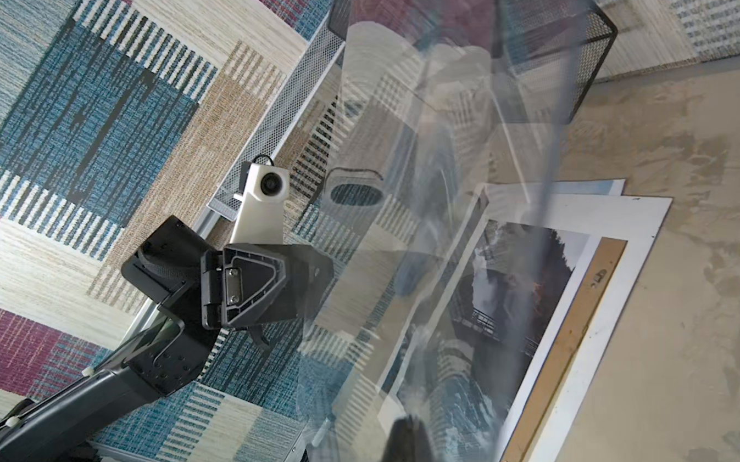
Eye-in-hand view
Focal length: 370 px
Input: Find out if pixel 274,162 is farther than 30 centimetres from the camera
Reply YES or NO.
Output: YES
